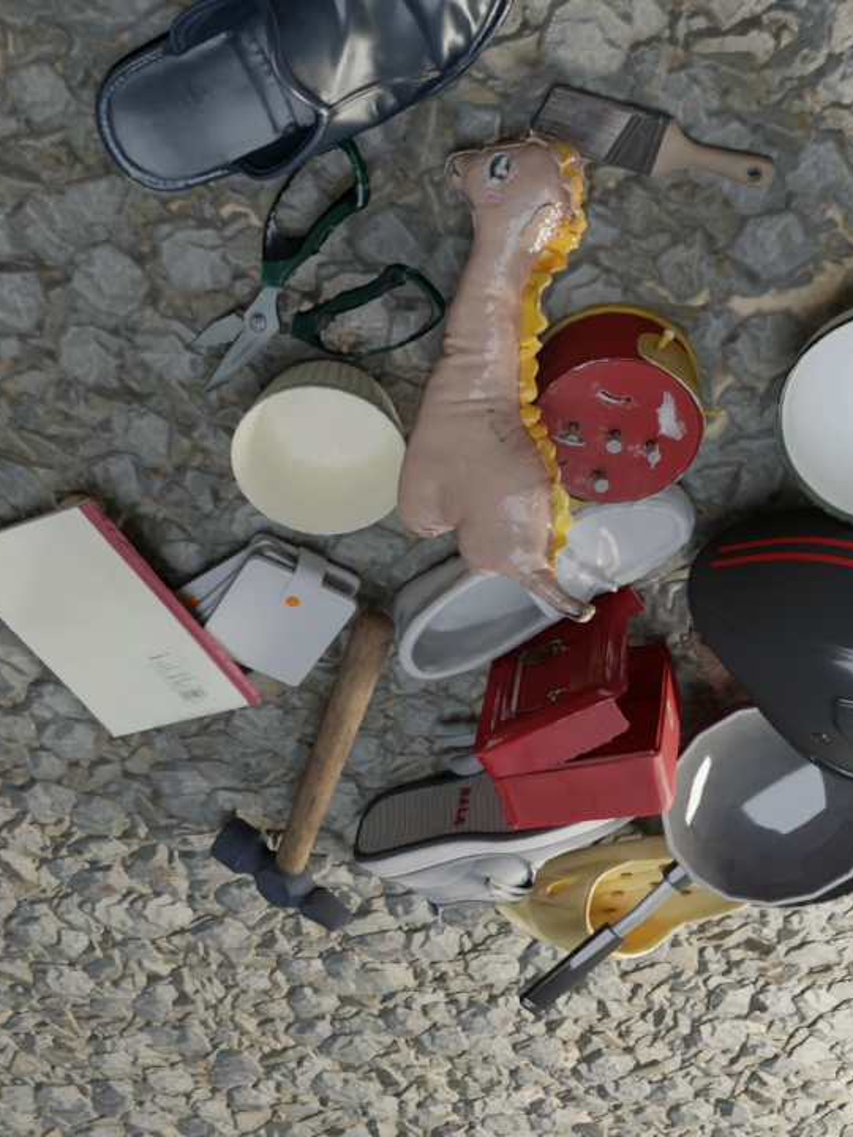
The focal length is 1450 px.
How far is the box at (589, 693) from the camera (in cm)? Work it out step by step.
Opposite edges: (625, 586), (625, 818)
Actual span across the view ≈ 16.7 cm
Apparent span = 818 - 586 = 232 px
Depth = focal length * actual span / apparent span = 1450 * 16.7 / 232 = 104.4 cm
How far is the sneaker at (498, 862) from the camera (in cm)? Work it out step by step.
Opposite edges: (354, 860), (630, 818)
Actual span across the view ≈ 23.0 cm
Apparent span = sqrt((630 - 354)^2 + (860 - 818)^2) = 279 px
Depth = focal length * actual span / apparent span = 1450 * 23.0 / 279 = 119.5 cm
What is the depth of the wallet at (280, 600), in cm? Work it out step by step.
Opposite edges: (180, 588), (302, 682)
Actual span across the view ≈ 11.3 cm
Apparent span = sqrt((302 - 180)^2 + (682 - 588)^2) = 154 px
Depth = focal length * actual span / apparent span = 1450 * 11.3 / 154 = 106.4 cm
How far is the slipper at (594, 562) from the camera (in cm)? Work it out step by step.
Opposite edges: (395, 655), (688, 495)
Actual span across the view ≈ 23.9 cm
Apparent span = sqrt((688 - 395)^2 + (655 - 495)^2) = 334 px
Depth = focal length * actual span / apparent span = 1450 * 23.9 / 334 = 103.8 cm
